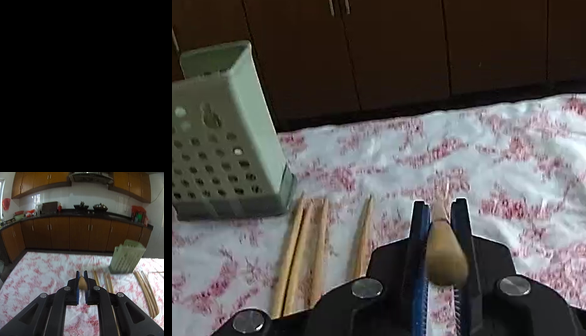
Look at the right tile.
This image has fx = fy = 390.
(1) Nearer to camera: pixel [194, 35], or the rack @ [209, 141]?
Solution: rack @ [209, 141]
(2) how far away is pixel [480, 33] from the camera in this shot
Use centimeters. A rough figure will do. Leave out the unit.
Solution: 136
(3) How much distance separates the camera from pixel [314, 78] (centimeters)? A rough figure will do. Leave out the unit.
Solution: 150
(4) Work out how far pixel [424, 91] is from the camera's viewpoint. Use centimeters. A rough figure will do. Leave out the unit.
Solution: 153
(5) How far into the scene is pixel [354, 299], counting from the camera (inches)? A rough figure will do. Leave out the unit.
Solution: 3
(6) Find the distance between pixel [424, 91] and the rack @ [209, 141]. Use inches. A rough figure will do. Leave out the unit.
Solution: 52
